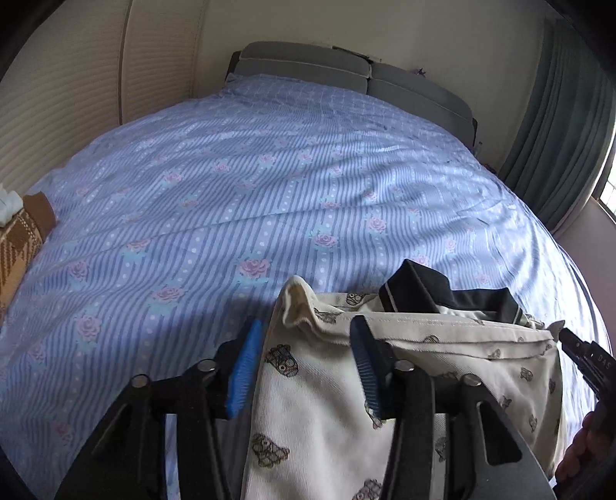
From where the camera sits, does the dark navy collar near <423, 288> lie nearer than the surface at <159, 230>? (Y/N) Y
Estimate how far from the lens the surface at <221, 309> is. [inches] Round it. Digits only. 6
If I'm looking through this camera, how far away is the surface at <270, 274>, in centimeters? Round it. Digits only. 17
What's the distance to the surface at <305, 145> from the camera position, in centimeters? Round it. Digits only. 39
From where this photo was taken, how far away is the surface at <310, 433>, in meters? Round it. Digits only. 0.11
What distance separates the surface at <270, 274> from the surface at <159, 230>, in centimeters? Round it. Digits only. 12
